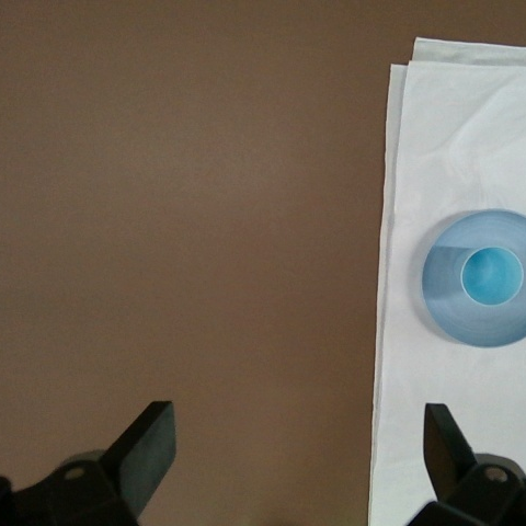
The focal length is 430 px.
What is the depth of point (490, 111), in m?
0.587
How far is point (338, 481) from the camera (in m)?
0.664
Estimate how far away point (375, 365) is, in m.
0.640
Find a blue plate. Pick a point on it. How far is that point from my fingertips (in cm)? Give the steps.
Where the fingertips would meet: pixel (298, 428), depth ≈ 16.4 cm
Blue plate: pixel (489, 323), depth ≈ 62.2 cm
Ahead = object depth - fingertip depth = 62.2 - 16.4 = 45.8 cm
Right of the fingertips ≈ 25.0 cm
Down from the fingertips ≈ 2.0 cm
Distance = √(ahead² + right² + down²) = √(45.8² + 25.0² + 2.0²) = 52.2 cm
